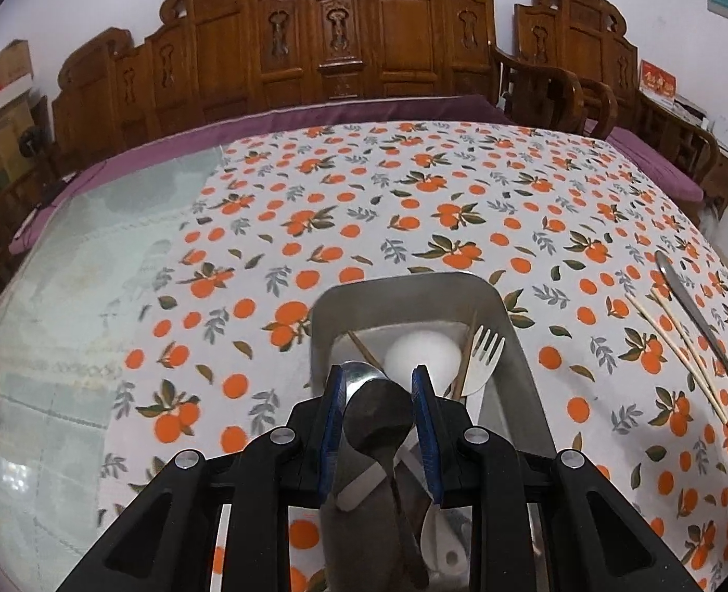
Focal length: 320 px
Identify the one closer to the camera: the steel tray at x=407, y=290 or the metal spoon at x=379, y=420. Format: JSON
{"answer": "metal spoon"}
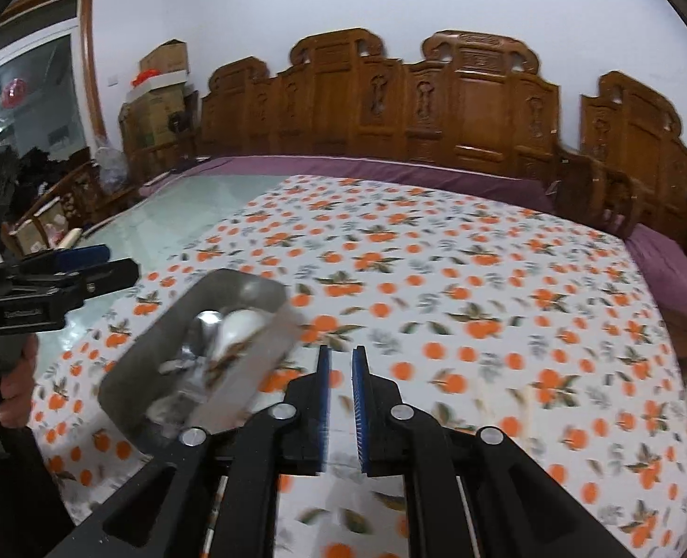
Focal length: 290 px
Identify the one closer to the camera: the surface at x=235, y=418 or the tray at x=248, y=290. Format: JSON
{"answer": "surface at x=235, y=418"}
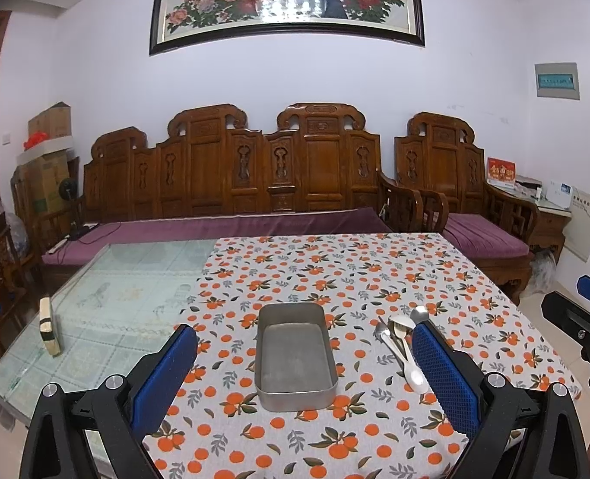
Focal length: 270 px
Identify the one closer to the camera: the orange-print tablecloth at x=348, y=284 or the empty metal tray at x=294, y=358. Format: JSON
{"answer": "empty metal tray"}
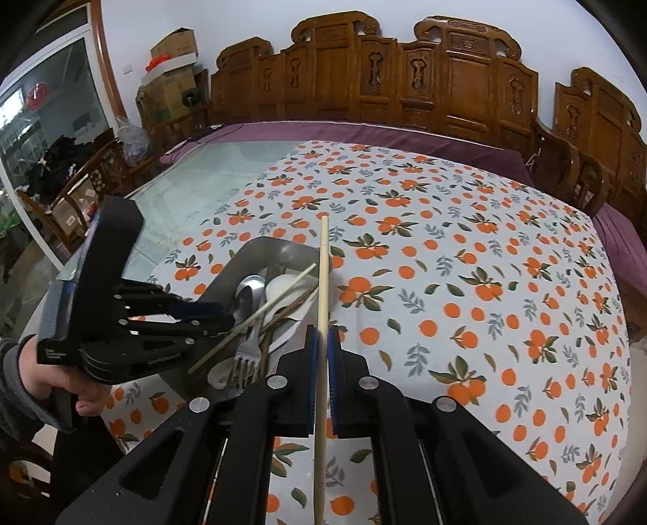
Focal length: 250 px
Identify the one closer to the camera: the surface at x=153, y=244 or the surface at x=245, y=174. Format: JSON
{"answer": "surface at x=153, y=244"}
